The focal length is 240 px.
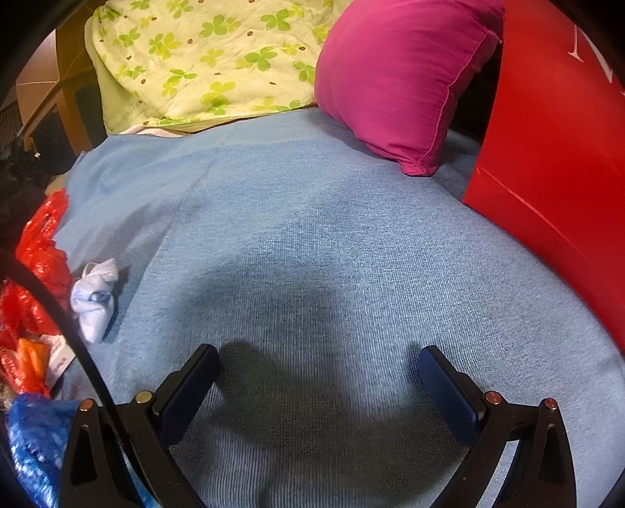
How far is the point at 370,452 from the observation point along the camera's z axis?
8.0cm

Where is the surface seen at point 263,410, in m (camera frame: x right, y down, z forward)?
(-0.023, 0.059, 0.093)

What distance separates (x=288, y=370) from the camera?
0.344 ft

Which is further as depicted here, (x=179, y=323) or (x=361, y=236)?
(x=361, y=236)

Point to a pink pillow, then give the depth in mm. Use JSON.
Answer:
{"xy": [403, 78], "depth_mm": 159}

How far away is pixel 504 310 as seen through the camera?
0.372ft

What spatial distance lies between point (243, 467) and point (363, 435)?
0.05 m

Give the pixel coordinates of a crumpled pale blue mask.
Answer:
[95, 297]

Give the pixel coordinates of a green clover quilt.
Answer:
(203,58)

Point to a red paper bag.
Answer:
(554, 156)

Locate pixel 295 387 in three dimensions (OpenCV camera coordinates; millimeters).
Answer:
(-9, 50, 100)

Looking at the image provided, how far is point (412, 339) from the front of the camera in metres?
0.11

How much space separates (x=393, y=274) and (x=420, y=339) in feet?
0.14

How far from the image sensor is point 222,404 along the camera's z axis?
94 millimetres

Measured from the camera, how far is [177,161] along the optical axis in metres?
0.30

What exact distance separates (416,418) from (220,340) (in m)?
0.10

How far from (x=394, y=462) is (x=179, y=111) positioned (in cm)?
78.1

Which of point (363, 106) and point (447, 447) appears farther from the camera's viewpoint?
point (363, 106)

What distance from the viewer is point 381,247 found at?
14.8 cm

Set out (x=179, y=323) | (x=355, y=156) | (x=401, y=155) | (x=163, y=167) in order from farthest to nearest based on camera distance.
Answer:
1. (x=163, y=167)
2. (x=355, y=156)
3. (x=401, y=155)
4. (x=179, y=323)

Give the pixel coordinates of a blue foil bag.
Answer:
(32,441)

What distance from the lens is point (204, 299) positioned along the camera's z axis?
0.13 metres
